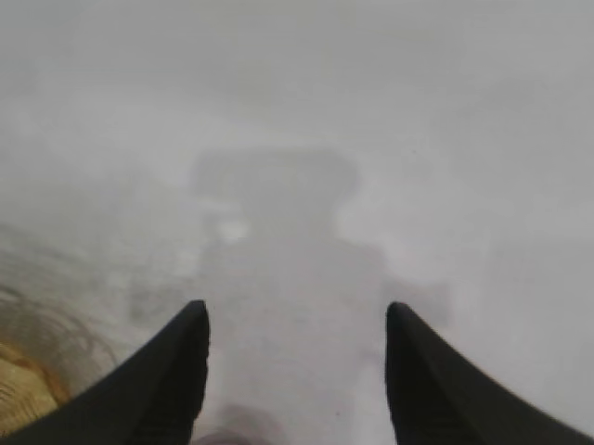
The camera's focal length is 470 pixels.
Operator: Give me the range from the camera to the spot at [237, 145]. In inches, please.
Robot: Somewhere near 10.3 inches.
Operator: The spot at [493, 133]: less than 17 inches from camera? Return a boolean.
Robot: True
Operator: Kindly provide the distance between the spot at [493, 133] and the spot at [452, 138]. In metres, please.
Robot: roughly 0.023 metres
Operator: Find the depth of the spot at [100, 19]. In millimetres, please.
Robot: Approximately 261 millimetres.
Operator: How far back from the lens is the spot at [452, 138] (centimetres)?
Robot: About 26.5 centimetres from the camera.
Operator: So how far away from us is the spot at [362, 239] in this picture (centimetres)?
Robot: Roughly 26.1 centimetres.
